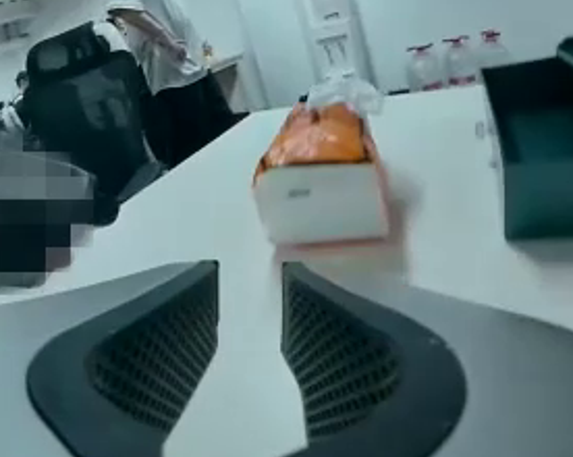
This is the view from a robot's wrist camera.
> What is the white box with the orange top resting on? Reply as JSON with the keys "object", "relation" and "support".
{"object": "white box with orange top", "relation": "on", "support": "white table"}
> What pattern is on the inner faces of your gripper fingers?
A mesh-like grid
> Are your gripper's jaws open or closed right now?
Open
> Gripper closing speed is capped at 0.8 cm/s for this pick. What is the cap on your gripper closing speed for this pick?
0.8 cm/s
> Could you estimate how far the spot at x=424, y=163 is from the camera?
11.8 in
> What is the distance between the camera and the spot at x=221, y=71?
112.7 in
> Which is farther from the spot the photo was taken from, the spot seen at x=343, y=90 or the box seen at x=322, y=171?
The spot seen at x=343, y=90
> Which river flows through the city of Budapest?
The Danube
